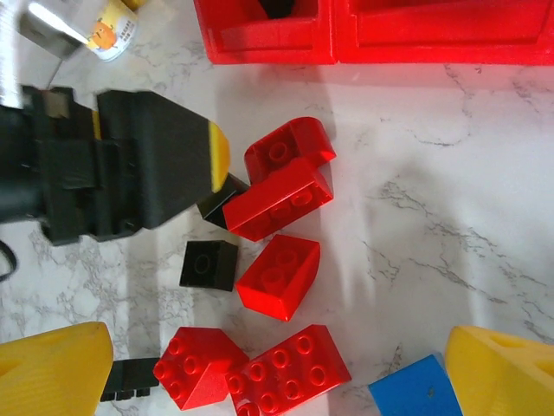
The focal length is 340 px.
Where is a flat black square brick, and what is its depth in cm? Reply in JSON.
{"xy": [209, 264], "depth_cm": 22.6}
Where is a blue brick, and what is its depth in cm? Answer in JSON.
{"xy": [415, 390], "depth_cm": 13.8}
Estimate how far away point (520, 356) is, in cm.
7.1
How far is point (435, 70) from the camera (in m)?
0.213
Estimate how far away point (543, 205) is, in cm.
16.3
